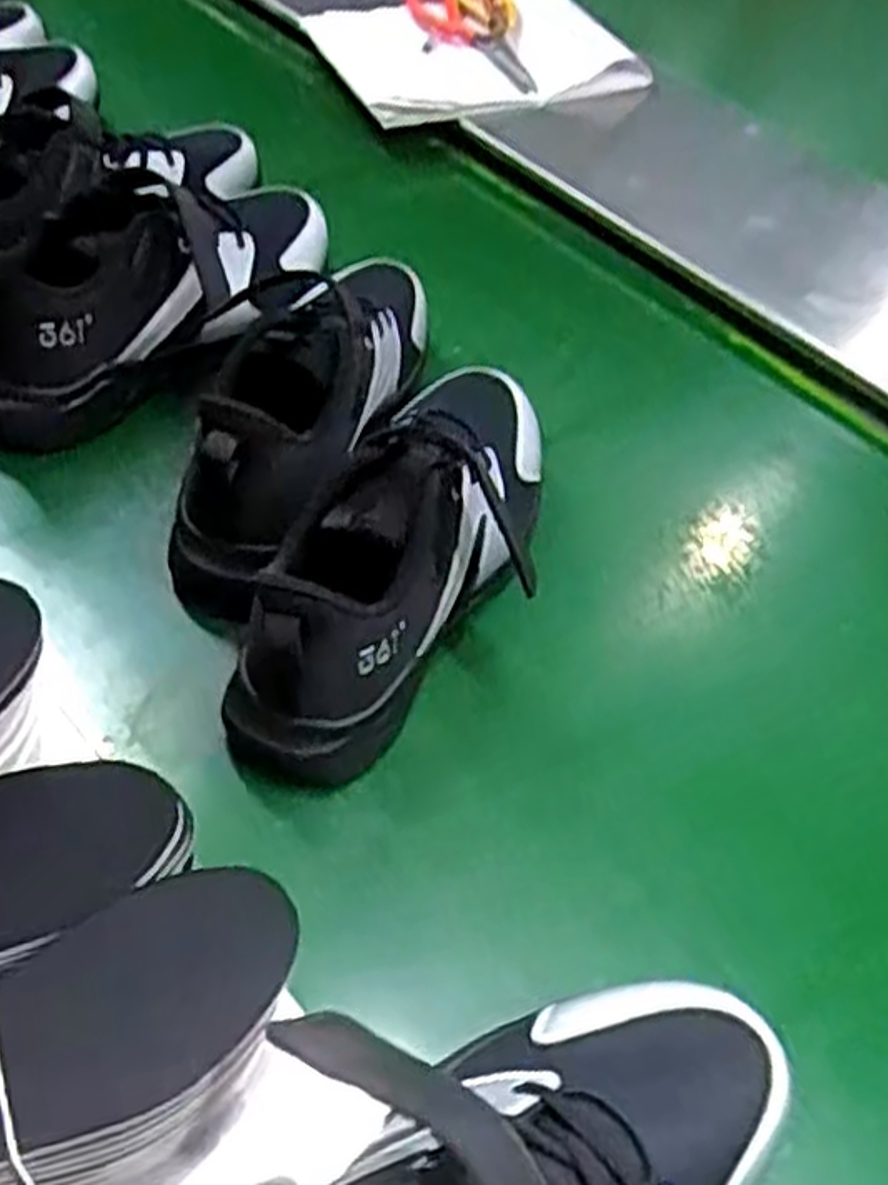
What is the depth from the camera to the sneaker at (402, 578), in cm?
58.3
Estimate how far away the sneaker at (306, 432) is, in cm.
63.2
